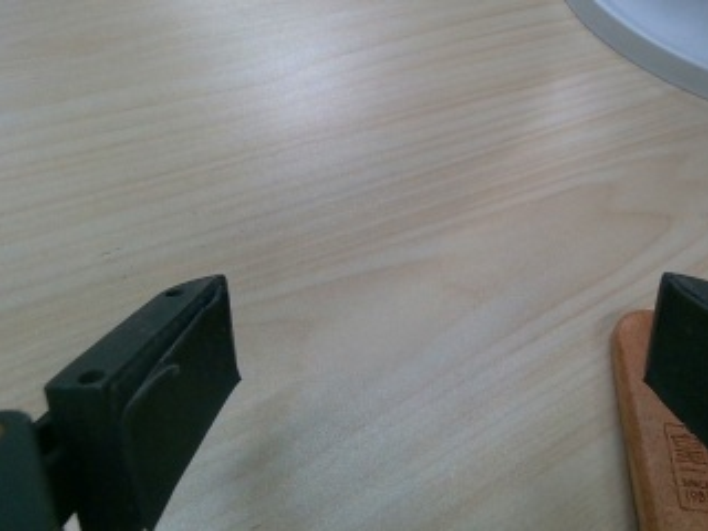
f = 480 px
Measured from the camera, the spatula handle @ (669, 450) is 114 mm away.
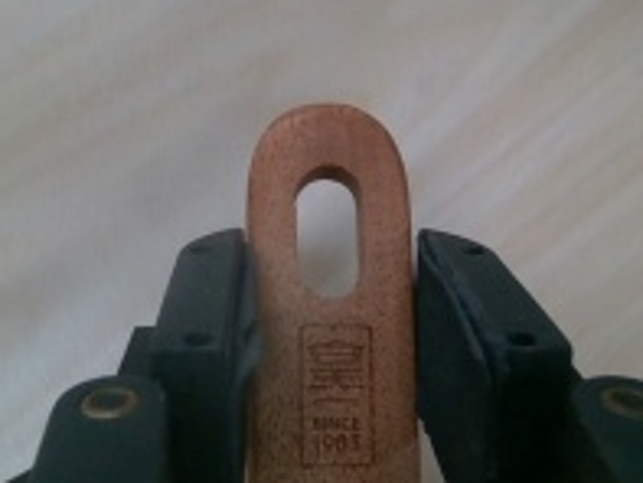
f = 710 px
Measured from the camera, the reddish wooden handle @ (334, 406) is 89 mm away.
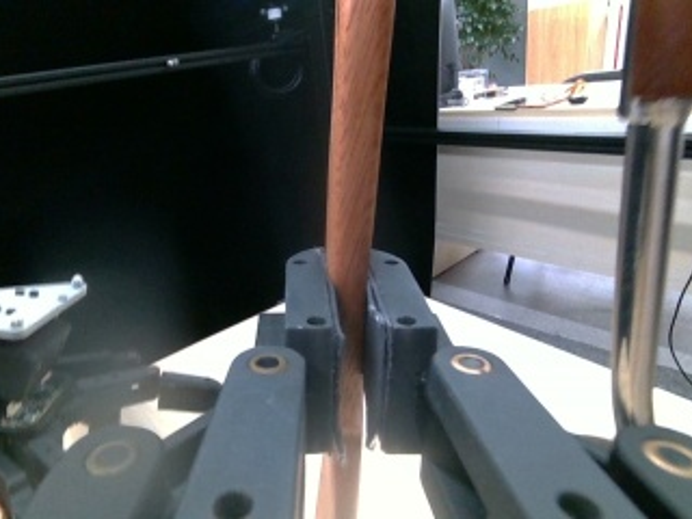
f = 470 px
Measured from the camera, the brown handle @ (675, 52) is 114 mm away.
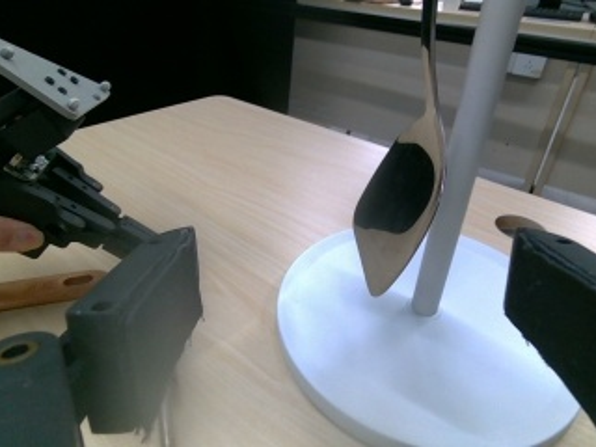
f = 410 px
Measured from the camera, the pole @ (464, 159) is 214 mm away.
